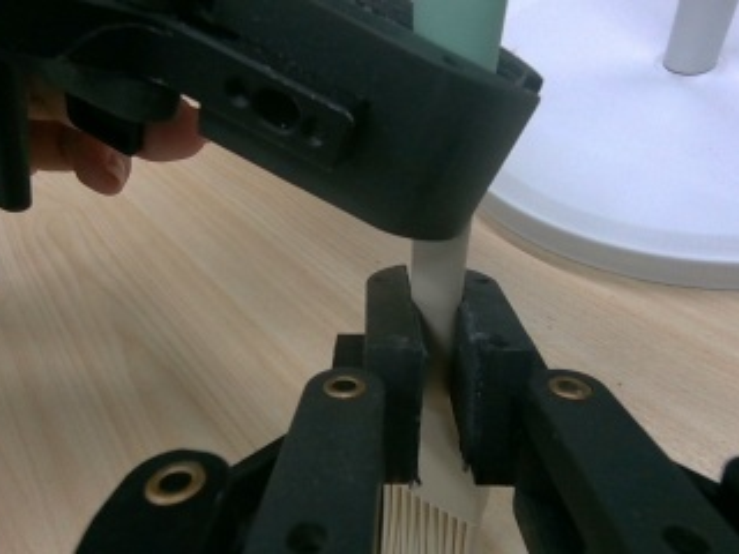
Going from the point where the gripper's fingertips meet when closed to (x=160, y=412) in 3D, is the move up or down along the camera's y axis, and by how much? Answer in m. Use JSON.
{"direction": "down", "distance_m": 0.038}

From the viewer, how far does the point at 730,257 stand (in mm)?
141

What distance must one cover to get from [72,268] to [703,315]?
0.817 feet

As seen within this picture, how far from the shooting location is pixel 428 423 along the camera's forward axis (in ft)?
0.299

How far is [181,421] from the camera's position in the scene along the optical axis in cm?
16.8

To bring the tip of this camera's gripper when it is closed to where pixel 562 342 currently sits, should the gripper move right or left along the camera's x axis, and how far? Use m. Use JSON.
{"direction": "right", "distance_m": 0.047}

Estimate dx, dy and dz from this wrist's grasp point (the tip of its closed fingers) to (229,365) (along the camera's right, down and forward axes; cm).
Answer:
(-6.0, 2.3, 6.4)

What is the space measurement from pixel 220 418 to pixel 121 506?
115 millimetres

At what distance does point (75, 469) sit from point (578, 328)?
0.555 ft

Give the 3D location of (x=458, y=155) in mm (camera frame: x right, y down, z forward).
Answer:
(9, -13, 53)

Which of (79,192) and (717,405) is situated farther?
(79,192)

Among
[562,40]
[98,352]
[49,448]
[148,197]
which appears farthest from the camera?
[148,197]

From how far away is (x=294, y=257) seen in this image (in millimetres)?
200

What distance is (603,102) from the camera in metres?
0.195

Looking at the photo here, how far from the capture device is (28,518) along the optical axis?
6.29 inches

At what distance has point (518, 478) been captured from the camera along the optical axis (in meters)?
0.075

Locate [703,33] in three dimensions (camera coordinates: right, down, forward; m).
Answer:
(0.123, -0.090, 0.180)

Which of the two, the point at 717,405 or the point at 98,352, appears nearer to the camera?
the point at 717,405

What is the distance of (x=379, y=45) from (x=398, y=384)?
4.7 centimetres

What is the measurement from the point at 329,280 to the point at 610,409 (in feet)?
0.439

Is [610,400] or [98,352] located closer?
[610,400]

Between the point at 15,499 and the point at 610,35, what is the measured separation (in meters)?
0.293

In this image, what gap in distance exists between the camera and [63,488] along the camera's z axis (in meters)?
0.163

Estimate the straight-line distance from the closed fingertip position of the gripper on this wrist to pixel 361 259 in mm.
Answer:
82

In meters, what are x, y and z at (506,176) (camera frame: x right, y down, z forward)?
(0.051, -0.037, 0.184)

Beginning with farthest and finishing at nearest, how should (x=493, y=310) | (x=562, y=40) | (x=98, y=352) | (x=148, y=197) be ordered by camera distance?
(x=148, y=197) > (x=562, y=40) > (x=98, y=352) > (x=493, y=310)

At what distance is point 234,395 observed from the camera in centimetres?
16.9
